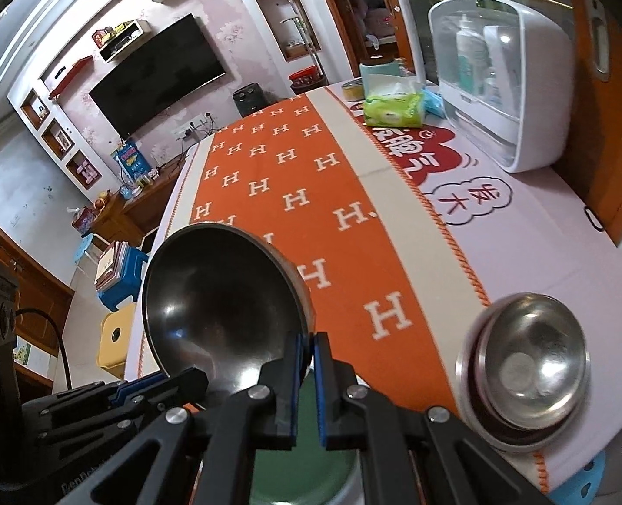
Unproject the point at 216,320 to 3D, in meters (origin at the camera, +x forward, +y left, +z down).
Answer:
(0.159, 0.061, 0.043)

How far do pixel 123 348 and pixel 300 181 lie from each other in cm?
94.7

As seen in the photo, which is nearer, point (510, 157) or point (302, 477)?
point (302, 477)

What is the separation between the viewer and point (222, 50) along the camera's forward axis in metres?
1.523

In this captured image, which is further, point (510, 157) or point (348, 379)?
point (510, 157)

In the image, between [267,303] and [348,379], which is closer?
[348,379]

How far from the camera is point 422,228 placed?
0.343 m

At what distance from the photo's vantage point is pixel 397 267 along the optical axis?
322 mm

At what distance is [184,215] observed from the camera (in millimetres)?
592

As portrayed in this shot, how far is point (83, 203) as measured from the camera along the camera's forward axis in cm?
206.4

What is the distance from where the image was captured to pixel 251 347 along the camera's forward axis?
15.2 cm

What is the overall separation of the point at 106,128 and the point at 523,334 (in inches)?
110.49

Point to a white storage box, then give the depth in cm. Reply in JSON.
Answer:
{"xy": [500, 93], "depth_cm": 27.2}

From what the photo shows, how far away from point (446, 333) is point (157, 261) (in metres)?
0.276

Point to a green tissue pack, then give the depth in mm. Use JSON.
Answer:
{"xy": [393, 108], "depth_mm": 490}

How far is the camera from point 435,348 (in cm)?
24.7

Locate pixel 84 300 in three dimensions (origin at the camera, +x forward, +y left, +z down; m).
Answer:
(2.095, 2.483, 0.480)

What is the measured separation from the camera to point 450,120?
458 millimetres

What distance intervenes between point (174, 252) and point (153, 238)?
238.0cm

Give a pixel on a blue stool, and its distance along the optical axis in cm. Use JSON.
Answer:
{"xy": [124, 271], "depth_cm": 107.3}

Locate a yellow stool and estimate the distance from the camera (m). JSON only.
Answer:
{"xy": [115, 340], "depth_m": 0.858}
